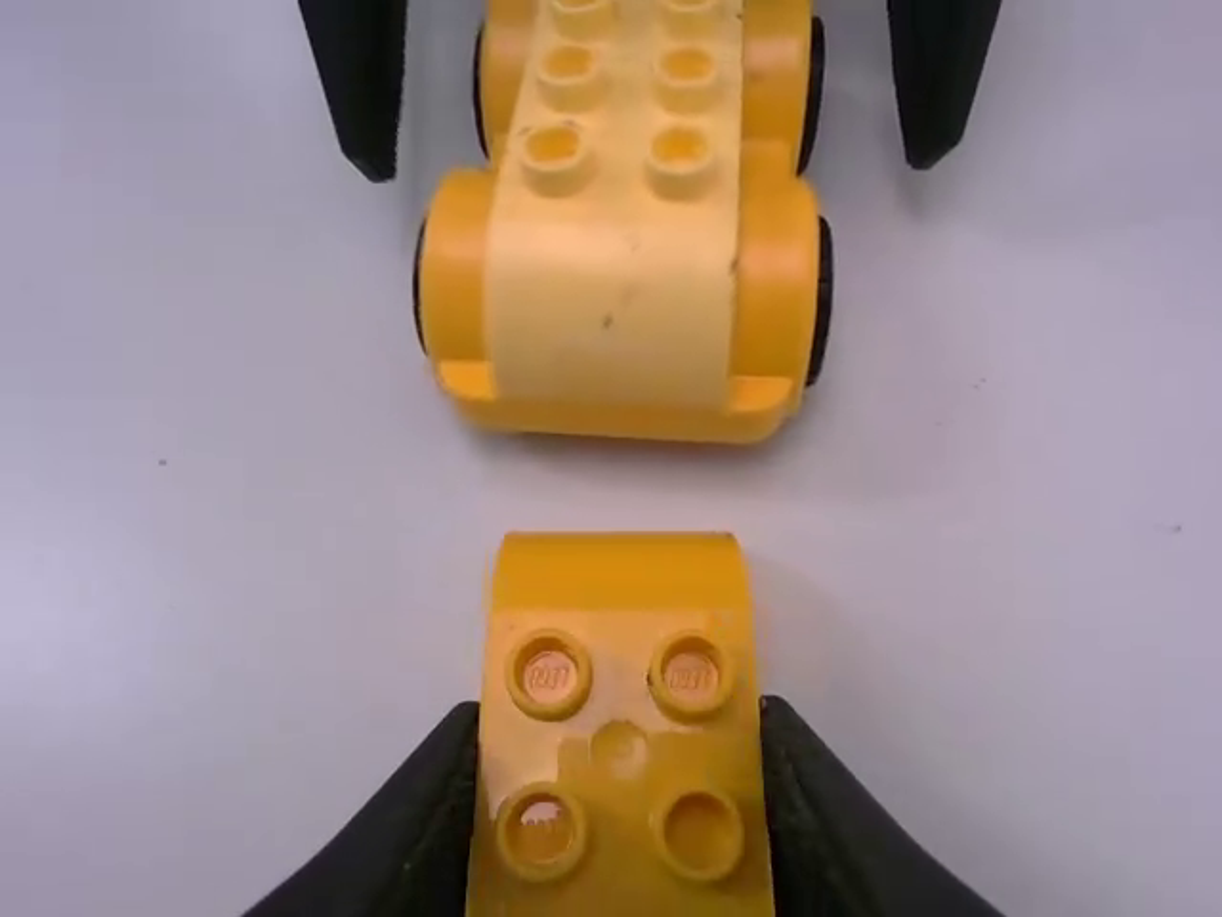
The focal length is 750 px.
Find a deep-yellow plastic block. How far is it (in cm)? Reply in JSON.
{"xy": [621, 782], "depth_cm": 8.1}
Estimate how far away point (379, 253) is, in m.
0.145
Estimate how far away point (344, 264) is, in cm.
14.4
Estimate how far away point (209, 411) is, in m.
0.131
